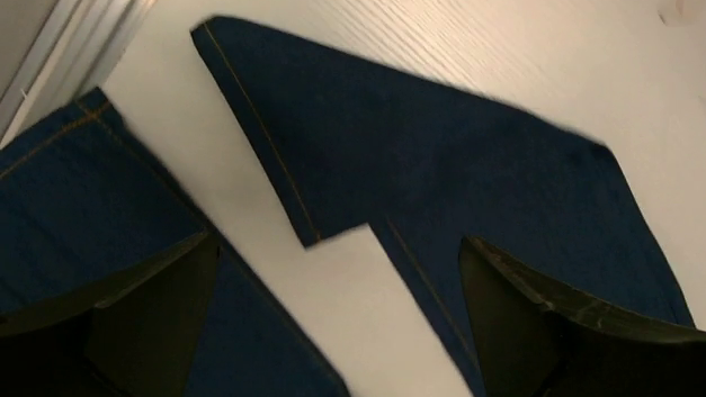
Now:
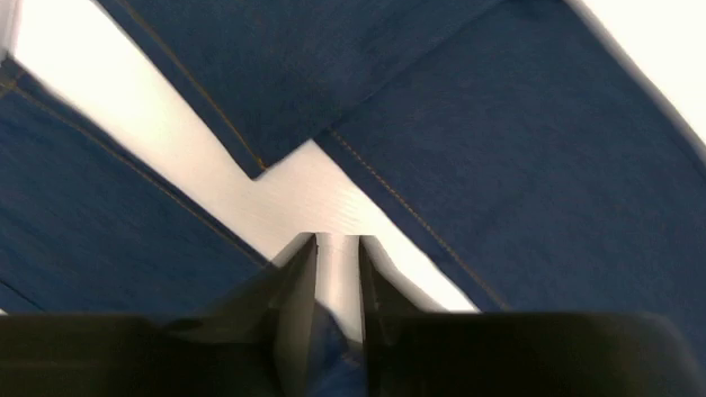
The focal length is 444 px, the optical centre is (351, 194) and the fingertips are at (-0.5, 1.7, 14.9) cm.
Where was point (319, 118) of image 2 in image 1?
[383, 209]
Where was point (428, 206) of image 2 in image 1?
[454, 299]
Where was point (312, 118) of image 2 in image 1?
[376, 207]
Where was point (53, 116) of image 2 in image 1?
[128, 152]
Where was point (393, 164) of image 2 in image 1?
[434, 260]
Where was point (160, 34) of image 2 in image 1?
[257, 104]
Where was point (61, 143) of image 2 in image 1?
[126, 178]
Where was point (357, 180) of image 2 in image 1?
[399, 267]
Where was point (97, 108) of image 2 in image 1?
[173, 154]
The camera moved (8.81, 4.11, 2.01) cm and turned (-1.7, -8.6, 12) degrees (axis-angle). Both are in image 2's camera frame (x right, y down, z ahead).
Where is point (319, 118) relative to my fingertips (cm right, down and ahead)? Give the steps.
Same point in image 1: (383, 209)
Lens distortion: small
With the camera's turn undone = (383, 209) rotated by (1.7, 8.6, -12) degrees = (452, 182)
Parallax in x = 452 - 319 = 133 px
Pixels from centre = 452 - 351 = 101 px
Depth = (focal length * move right - pixels from centre * move ahead) / parallax = (444 * 8.81 - 101 * 2.01) / 133 = (3911.64 - 203.01) / 133 = 3708.63 / 133 = 27.9 cm
Right of the camera = (x - centre x) * depth / focal length = (319 - 351) * 27.9 / 444 = -2.0 cm
Down from the camera = (y - centre y) * depth / focal length = (118 - 194) * 27.9 / 444 = -4.8 cm
From the fingertips = (right, down, depth) - fingertips = (-2.0, -4.8, 27.9) - (-0.5, 1.7, 14.9) = (-1.5, -6.5, 13.0) cm
Would the fingertips close on that exact spot? no
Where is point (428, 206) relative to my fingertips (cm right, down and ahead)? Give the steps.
Same point in image 1: (454, 299)
Lens distortion: small
With the camera's turn undone = (454, 299) rotated by (1.7, 8.6, -12) degrees = (546, 258)
Parallax in x = 546 - 428 = 118 px
Pixels from centre = 546 - 351 = 195 px
Depth = (focal length * move right - pixels from centre * move ahead) / parallax = (444 * 8.81 - 195 * 2.01) / 118 = (3911.64 - 391.95) / 118 = 3519.69 / 118 = 29.8 cm
Right of the camera = (x - centre x) * depth / focal length = (428 - 351) * 29.8 / 444 = 5.2 cm
Down from the camera = (y - centre y) * depth / focal length = (206 - 194) * 29.8 / 444 = 0.8 cm
From the fingertips = (right, down, depth) - fingertips = (5.2, 0.8, 29.8) - (-0.5, 1.7, 14.9) = (5.7, -0.9, 14.9) cm
Would the fingertips close on that exact spot? no
